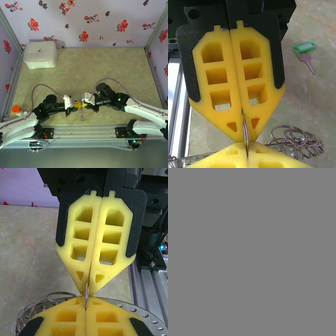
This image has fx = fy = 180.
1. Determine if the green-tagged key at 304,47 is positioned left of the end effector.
no
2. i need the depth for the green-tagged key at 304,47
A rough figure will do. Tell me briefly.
About 34 cm from the camera.
